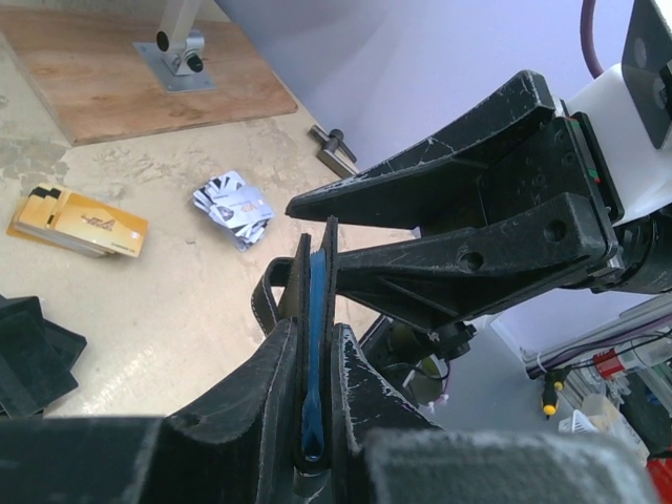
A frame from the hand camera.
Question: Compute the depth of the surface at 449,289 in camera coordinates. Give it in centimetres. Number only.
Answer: 20.0

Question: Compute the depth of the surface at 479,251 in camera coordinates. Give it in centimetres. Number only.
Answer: 17.0

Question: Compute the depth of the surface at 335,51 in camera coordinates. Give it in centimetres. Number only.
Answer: 87.4

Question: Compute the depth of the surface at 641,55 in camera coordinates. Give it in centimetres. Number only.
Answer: 14.8

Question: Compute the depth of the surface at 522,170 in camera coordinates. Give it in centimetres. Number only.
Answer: 18.5

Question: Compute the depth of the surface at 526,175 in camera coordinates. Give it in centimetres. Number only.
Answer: 18.3

